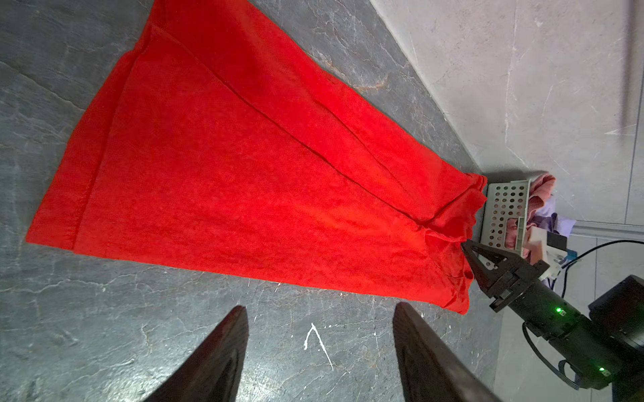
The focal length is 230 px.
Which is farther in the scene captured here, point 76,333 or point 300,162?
point 300,162

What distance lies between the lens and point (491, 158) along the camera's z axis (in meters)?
0.536

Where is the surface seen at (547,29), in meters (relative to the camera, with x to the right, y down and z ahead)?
(0.284, -0.190, 0.283)

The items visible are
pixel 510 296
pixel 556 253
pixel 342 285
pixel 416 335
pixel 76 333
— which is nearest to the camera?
pixel 416 335

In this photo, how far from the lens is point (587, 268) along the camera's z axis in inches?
25.43

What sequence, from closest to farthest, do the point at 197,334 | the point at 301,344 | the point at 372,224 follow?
the point at 197,334 < the point at 301,344 < the point at 372,224

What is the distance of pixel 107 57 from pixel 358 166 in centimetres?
23.0

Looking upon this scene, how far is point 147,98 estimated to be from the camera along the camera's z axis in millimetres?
147

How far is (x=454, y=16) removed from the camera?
0.993ft

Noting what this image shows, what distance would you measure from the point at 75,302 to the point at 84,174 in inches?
2.87

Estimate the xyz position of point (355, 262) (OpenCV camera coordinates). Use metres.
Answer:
(0.040, 0.081, 0.274)

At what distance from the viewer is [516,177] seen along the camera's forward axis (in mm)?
572

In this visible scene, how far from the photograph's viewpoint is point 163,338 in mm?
163

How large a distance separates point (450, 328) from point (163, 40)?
0.605 m

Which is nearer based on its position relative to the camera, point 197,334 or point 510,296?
point 197,334

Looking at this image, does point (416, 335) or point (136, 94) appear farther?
point (136, 94)

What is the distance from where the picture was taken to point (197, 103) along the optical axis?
167 mm

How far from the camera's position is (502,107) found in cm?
40.6

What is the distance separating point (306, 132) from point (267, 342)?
19.3cm

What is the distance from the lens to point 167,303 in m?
0.164

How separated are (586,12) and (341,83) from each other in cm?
29.2

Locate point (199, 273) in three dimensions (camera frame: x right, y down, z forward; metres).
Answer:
(-0.097, 0.060, 0.177)

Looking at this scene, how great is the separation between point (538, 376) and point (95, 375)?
3.219ft
